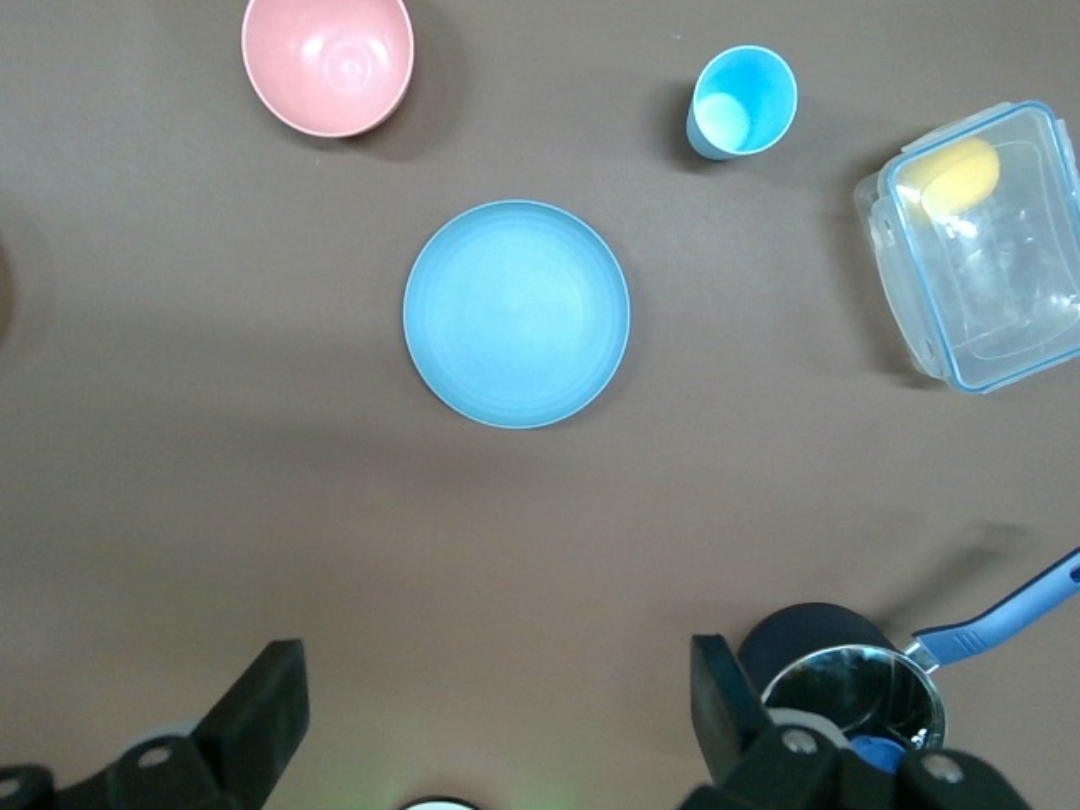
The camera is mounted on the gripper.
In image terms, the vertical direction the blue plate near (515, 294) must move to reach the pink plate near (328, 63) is up.
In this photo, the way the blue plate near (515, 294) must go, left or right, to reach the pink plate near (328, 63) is left.
